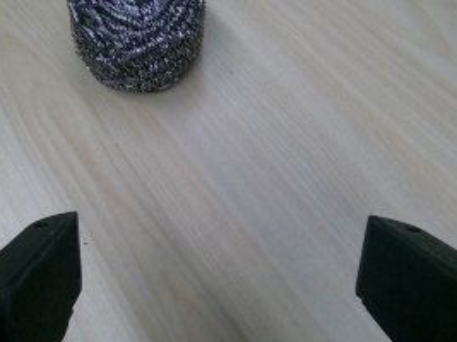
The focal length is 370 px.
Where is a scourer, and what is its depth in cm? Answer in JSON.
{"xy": [136, 40], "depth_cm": 14.6}
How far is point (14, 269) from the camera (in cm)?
6.9
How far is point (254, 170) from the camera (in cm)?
16.6
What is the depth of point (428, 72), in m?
0.176
